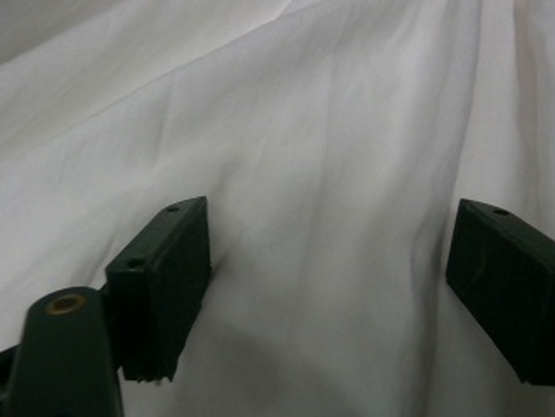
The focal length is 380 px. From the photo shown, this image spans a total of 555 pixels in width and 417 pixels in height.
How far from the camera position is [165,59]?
172mm

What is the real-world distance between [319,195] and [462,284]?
0.177ft

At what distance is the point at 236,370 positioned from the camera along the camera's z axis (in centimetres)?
9.6

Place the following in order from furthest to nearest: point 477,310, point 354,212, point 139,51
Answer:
point 139,51 → point 354,212 → point 477,310

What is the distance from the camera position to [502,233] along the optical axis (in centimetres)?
7.9

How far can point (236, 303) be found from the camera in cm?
10.8

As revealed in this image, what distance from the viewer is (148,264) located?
7.0 centimetres

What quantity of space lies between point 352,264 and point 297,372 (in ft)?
0.114

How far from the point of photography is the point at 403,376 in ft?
0.300

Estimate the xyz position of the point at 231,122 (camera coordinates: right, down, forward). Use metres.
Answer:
(-0.018, -0.034, 0.152)

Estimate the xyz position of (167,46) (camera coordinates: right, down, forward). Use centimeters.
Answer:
(-5.0, -7.5, 17.5)

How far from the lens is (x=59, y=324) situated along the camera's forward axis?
0.062m

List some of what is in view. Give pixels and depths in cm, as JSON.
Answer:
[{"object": "cloth", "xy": [316, 113], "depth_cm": 15.4}]

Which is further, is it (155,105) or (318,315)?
(155,105)

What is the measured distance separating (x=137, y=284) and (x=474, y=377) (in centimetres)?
8.2

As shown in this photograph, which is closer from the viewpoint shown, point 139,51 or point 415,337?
point 415,337

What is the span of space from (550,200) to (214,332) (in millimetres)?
111

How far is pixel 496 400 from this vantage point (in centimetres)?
8.9
